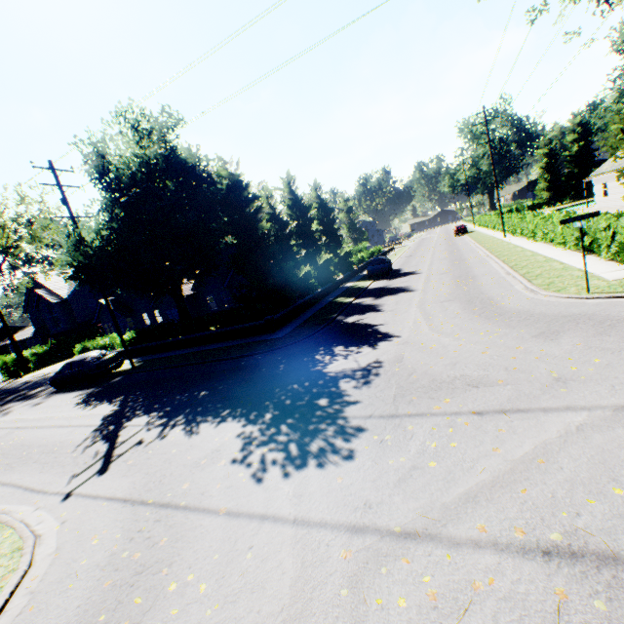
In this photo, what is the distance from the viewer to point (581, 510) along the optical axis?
3.62 meters

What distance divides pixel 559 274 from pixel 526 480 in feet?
39.5

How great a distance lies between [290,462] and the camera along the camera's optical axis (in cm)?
598

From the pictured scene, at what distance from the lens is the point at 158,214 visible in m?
16.3

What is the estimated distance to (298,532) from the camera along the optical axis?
4398 millimetres

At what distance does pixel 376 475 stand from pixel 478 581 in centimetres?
195

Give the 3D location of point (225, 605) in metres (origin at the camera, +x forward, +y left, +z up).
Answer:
(3.70, 1.02, -3.48)

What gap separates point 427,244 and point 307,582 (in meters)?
54.1

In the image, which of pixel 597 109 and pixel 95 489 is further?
pixel 597 109

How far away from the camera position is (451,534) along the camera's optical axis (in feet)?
12.4

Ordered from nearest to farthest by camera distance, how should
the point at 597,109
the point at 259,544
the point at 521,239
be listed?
the point at 259,544
the point at 521,239
the point at 597,109

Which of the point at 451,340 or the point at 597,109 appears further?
the point at 597,109

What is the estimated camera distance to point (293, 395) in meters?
8.90

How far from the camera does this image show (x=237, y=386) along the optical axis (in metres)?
10.9

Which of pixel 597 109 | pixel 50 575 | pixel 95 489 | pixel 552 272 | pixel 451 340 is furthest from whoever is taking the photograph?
pixel 597 109

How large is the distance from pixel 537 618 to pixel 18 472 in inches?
488

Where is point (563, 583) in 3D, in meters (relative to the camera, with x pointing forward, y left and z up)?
(3.01, -2.42, -2.62)

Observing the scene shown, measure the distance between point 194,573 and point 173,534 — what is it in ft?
3.35

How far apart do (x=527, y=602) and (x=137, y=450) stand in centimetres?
856

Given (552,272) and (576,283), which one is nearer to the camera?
(576,283)

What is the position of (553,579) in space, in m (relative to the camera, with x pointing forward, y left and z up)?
(3.06, -2.37, -2.63)

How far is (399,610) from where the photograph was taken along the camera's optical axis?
3168 mm

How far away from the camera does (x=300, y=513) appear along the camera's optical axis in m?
4.72
